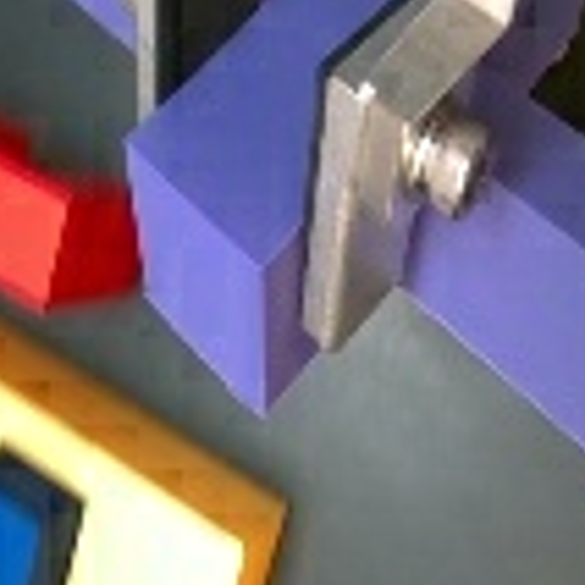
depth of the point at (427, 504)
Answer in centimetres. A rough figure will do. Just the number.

33

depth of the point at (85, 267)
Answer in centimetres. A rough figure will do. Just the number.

31

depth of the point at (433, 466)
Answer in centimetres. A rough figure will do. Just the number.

33

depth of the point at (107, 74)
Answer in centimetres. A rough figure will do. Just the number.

36

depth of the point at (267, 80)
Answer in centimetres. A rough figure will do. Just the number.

16

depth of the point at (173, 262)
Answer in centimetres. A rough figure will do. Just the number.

16

